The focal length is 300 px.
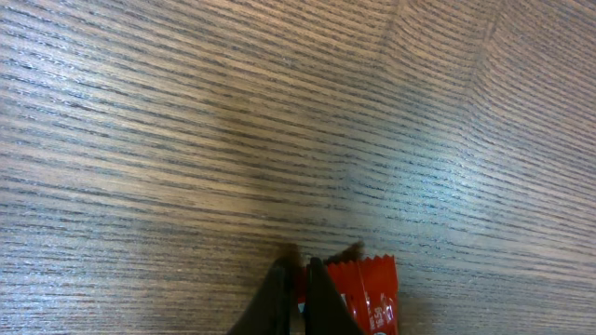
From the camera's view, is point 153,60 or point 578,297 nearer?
point 153,60

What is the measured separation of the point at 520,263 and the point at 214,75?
14.5 cm

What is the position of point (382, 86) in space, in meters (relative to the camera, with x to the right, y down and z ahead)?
(0.026, -0.026, 0.095)

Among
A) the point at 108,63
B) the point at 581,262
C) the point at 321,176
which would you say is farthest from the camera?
the point at 581,262

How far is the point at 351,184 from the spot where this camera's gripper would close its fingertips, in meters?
0.034

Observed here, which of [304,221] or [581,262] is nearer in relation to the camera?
[304,221]

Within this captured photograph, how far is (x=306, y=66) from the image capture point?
8.7 centimetres

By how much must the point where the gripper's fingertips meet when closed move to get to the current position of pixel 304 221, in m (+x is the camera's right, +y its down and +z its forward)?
(0.003, -0.017, 0.002)

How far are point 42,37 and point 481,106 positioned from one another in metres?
0.131

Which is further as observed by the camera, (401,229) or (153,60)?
(401,229)

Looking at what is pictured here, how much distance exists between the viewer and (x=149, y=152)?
0.080 metres

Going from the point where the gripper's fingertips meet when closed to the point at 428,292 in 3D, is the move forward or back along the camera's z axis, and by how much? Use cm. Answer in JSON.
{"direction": "forward", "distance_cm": 2.3}

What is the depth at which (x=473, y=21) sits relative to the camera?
100mm

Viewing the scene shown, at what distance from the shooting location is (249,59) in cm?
8.2

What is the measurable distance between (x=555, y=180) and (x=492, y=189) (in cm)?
3.4

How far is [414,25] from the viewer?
0.309 feet

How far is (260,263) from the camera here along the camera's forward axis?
0.095m

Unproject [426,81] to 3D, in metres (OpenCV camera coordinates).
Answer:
(0.042, -0.029, 0.099)

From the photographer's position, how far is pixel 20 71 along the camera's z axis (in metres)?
0.069

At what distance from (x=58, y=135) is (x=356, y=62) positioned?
82mm

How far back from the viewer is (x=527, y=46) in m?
0.108

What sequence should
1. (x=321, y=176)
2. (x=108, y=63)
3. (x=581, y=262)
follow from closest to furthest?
1. (x=108, y=63)
2. (x=321, y=176)
3. (x=581, y=262)

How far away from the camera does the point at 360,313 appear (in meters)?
0.094

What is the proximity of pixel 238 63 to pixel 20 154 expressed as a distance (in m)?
0.057

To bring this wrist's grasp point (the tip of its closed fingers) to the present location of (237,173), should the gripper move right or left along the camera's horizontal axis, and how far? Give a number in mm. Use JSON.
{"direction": "left", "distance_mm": 17}

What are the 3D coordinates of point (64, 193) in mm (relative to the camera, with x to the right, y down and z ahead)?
(-60, 6, 76)

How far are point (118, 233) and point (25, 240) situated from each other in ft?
0.069
